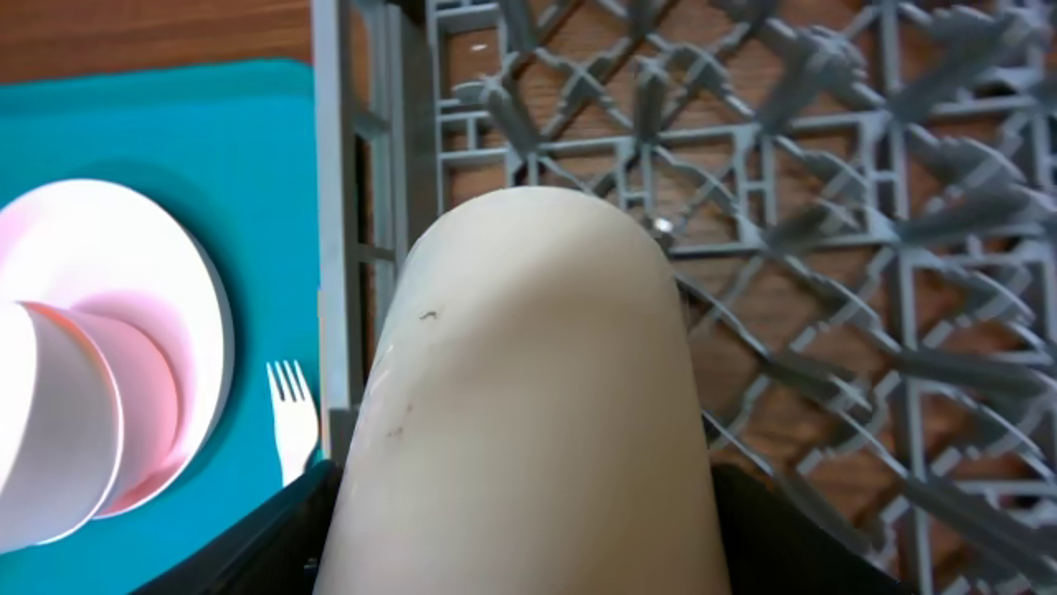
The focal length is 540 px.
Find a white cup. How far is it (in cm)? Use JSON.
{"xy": [60, 410], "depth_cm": 22.1}
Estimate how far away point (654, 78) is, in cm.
18.6
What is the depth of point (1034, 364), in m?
0.211
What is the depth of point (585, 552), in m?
0.066
